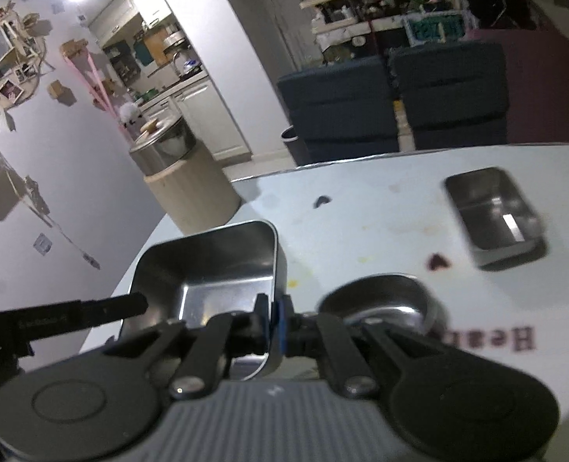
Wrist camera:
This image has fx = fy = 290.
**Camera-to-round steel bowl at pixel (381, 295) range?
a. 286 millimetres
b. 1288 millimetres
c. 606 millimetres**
a.

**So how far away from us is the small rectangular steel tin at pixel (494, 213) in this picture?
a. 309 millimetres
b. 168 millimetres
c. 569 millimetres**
a.

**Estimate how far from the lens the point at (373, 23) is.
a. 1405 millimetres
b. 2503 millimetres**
a.

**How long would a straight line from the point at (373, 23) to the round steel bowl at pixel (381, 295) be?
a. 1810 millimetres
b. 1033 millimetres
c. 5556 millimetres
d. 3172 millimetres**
a.

